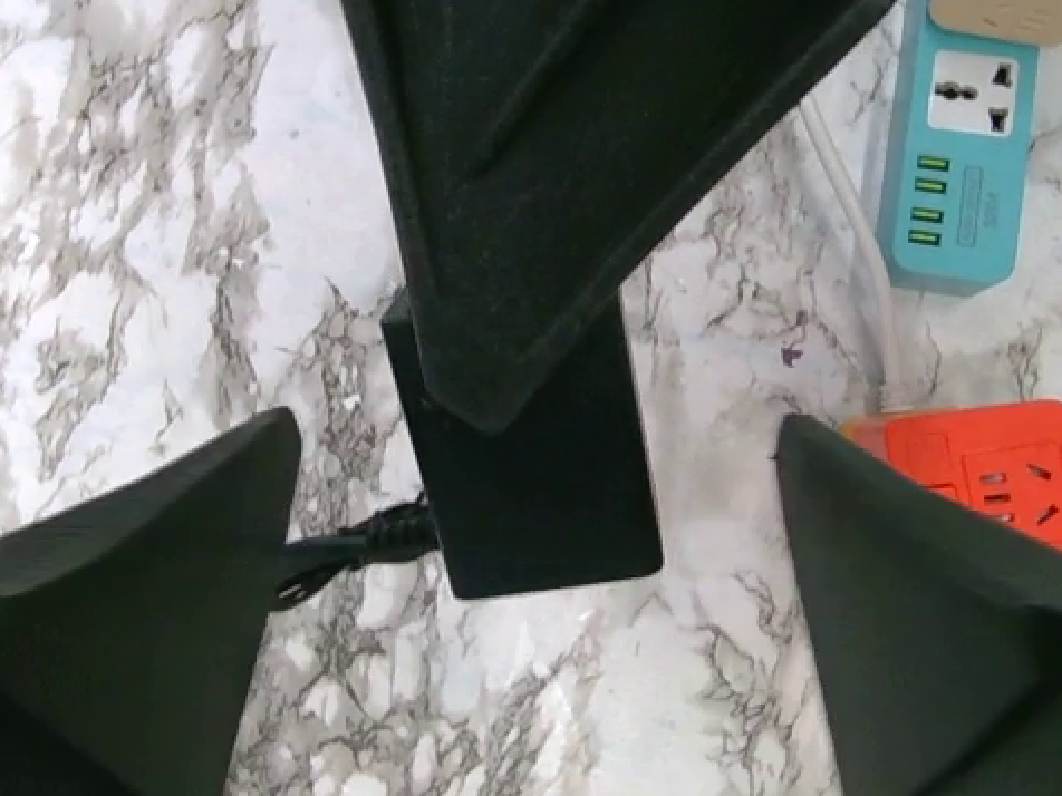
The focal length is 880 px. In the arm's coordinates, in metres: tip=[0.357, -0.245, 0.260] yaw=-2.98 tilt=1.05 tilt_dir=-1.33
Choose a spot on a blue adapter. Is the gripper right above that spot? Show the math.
Blue adapter: pixel (962, 114)
Spot straight below the gripper: (536, 435)
Error right in the image ≈ 0.139 m
Error up in the image ≈ 0.139 m
Image right, in the arm's axes = (cos(yaw), sin(yaw)) = (cos(-2.98), sin(-2.98)) = (-0.987, -0.161)
Image up, in the arm's axes = (-sin(yaw), cos(yaw)) = (0.161, -0.987)
Move = error right × image right + error up × image up = 0.139 × (-0.987, -0.161) + 0.139 × (0.161, -0.987) = (-0.115, -0.160) m
New position = tip + move = (0.357, -0.245) + (-0.115, -0.160) = (0.242, -0.405) m
Length of the move = √((-0.115)² + (-0.160)²) = 0.197 m
Lined up (within 0.02 m)? 0.197 ≥ 0.02, so no
